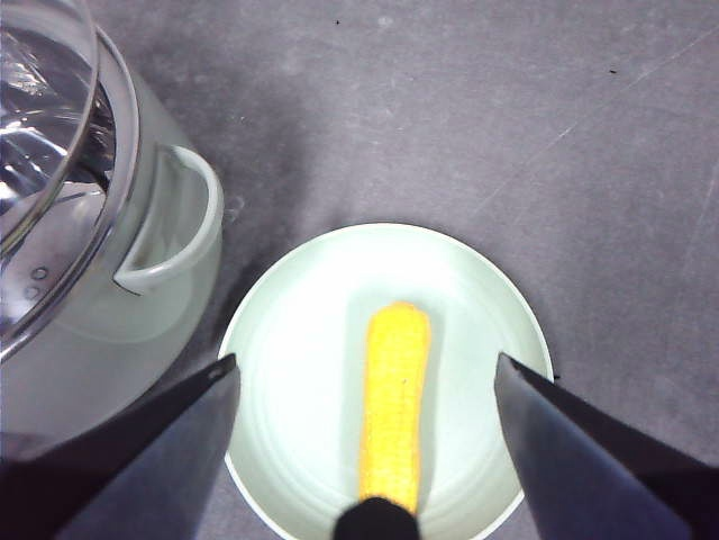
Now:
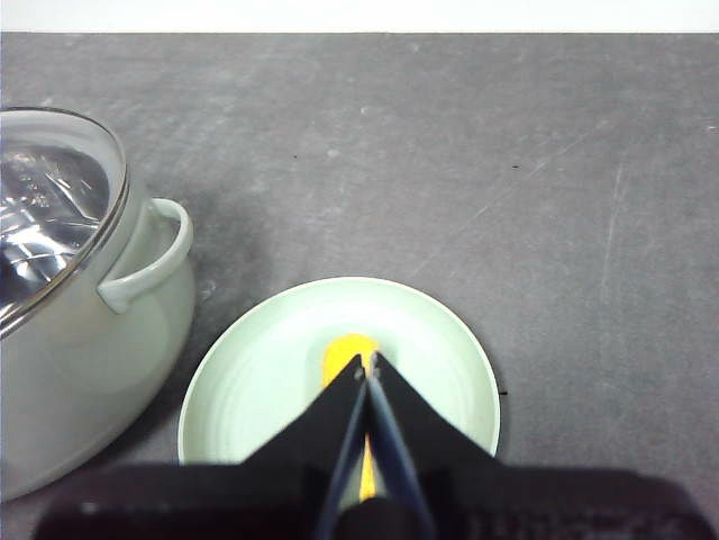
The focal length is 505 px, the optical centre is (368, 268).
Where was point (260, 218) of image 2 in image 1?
[293, 114]
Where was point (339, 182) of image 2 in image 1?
[391, 70]
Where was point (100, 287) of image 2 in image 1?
[117, 278]
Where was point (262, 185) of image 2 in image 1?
[296, 62]
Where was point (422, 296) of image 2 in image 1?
[483, 260]
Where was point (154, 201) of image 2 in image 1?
[172, 147]
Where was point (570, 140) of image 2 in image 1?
[687, 39]
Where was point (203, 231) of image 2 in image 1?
[227, 124]
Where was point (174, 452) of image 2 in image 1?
hidden
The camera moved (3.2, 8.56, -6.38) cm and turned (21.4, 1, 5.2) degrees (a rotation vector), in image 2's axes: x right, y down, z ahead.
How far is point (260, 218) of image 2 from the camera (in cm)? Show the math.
Match in image 1: (293, 114)
Lens distortion: small
Without the rotation = (293, 114) rotated by (-21.4, -1, -5.2) degrees = (282, 314)
Shift in y = 314 − 218 = 96 px
Pixels from centre = 314 − 268 = 46 px
Depth = (focal length × move down − pixels from centre × move ahead) ÷ shift = (505 × 8.56 − 46 × (-6.38)) ÷ 96 = (4322.8 − (-293.48)) ÷ 96 = 4616.28 ÷ 96 = 48.1 cm
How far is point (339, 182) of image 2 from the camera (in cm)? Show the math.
Match in image 1: (391, 70)
Lens distortion: small
Without the rotation = (391, 70) rotated by (-21.4, -1, -5.2) degrees = (372, 267)
Shift in y = 267 − 182 = 85 px
Pixels from centre = 267 − 268 = -1 px
Depth = (focal length × move down − pixels from centre × move ahead) ÷ shift = (505 × 8.56 − (-1) × (-6.38)) ÷ 85 = (4322.8 − 6.38) ÷ 85 = 4316.42 ÷ 85 = 50.8 cm
